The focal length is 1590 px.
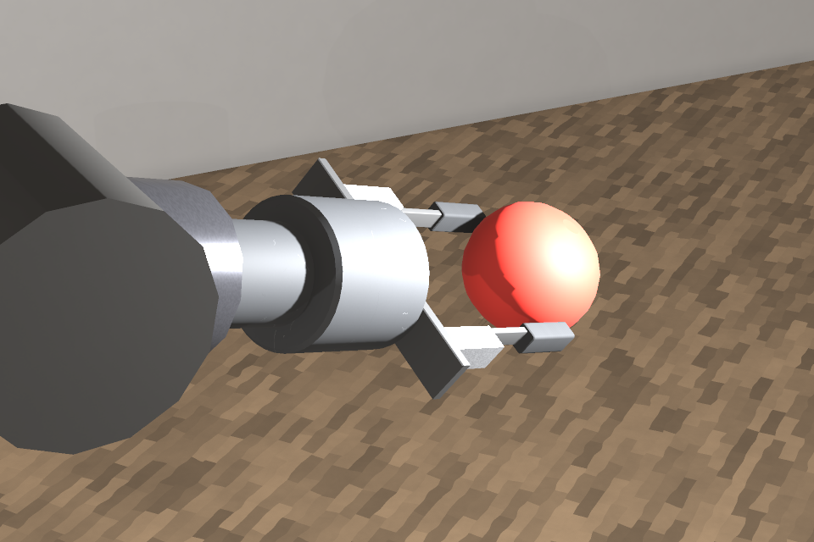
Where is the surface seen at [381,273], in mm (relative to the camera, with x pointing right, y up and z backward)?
(-11, -1, -694)

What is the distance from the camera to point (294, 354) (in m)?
2.653

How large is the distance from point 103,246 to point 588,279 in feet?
1.110

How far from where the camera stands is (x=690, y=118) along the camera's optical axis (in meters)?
3.663

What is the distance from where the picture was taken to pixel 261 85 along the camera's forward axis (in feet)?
10.923

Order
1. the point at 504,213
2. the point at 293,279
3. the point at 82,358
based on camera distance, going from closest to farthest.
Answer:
the point at 82,358 → the point at 293,279 → the point at 504,213

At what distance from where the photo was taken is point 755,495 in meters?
2.292

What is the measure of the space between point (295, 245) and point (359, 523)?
1.592m

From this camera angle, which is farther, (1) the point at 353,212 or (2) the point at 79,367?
(1) the point at 353,212

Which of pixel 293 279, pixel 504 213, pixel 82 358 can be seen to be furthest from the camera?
pixel 504 213

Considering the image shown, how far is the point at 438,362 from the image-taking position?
71.9cm

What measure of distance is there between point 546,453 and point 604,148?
1.250 meters

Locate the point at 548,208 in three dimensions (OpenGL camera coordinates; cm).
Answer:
(7.4, 3.2, -82.7)

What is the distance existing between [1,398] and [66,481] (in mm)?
1821

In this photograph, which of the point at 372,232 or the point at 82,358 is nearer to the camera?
the point at 82,358

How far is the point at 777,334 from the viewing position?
8.950ft

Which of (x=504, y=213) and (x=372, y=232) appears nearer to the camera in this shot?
(x=372, y=232)

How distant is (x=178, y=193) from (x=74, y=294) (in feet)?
0.292

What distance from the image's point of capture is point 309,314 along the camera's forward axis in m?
0.683

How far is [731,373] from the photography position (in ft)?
8.560

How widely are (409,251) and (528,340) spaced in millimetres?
105

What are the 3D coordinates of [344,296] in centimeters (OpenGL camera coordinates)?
(-2.7, -1.1, -67.7)

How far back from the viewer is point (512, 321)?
2.678 feet
